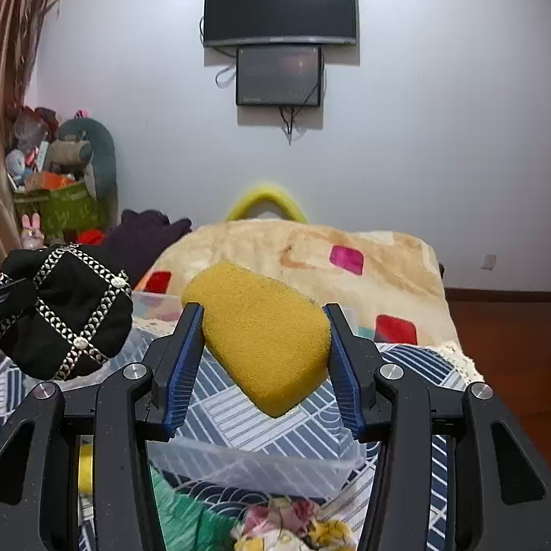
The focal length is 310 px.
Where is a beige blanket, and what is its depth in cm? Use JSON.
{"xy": [385, 276], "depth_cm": 69.8}
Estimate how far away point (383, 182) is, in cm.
142.8
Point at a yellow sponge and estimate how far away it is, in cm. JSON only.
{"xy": [269, 338], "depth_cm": 10.4}
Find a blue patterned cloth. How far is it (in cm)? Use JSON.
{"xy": [303, 439], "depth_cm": 21.9}
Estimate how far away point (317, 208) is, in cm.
154.9
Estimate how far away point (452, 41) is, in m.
1.090
